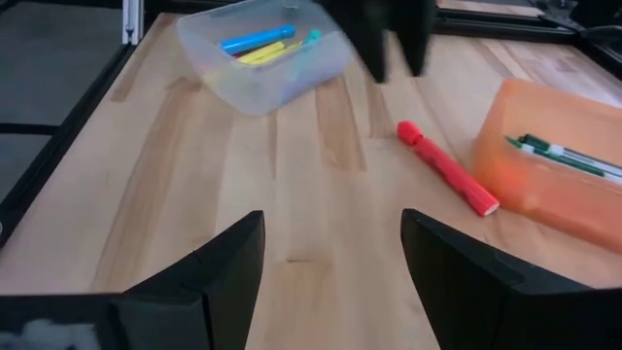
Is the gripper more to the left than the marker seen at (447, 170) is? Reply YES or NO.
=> YES.
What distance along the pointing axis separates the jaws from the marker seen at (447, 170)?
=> About 7.2 in along the axis.
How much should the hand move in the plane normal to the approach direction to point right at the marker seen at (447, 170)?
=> The gripper should go 4.6 in right and 1.8 in down.
